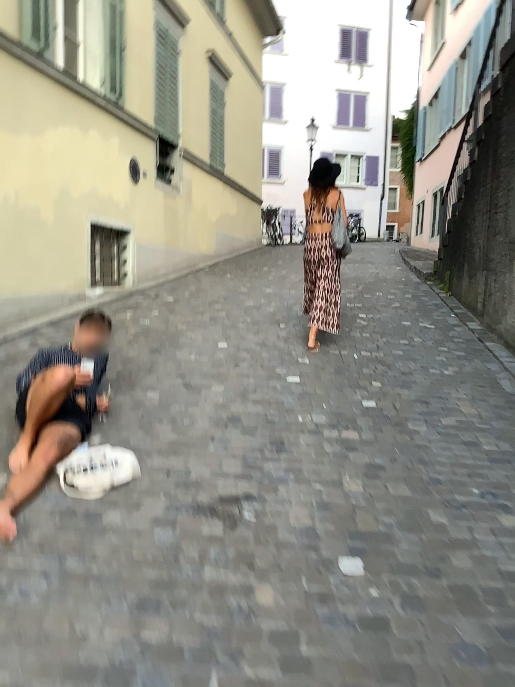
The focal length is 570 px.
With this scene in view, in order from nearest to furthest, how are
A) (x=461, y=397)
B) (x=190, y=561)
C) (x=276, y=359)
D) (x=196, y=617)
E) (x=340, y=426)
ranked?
(x=196, y=617)
(x=190, y=561)
(x=340, y=426)
(x=461, y=397)
(x=276, y=359)

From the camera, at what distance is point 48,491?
8.54 ft

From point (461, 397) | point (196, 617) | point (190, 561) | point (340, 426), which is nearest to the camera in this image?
point (196, 617)

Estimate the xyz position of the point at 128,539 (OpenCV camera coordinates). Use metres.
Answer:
(-0.49, 0.78, 2.20)

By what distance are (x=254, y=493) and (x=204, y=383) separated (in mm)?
1587

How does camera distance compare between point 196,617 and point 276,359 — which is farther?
point 276,359

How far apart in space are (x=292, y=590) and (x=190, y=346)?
2938 mm

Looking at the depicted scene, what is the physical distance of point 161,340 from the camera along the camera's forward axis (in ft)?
15.8

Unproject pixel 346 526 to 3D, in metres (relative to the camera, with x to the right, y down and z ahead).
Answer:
(0.38, 0.80, 2.40)

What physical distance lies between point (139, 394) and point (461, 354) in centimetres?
282

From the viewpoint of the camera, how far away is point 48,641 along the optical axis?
5.72 feet

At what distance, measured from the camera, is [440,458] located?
10.1ft

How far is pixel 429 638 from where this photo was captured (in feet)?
5.93

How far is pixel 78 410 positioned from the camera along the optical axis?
9.27ft

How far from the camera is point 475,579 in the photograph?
211 cm

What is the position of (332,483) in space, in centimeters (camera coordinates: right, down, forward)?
(37, 71, 275)

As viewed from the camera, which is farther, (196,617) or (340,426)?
(340,426)

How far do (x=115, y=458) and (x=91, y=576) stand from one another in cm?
79

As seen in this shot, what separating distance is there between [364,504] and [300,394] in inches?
57.4

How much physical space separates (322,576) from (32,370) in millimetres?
1844

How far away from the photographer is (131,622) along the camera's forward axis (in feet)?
5.94

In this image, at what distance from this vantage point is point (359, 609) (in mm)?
1917
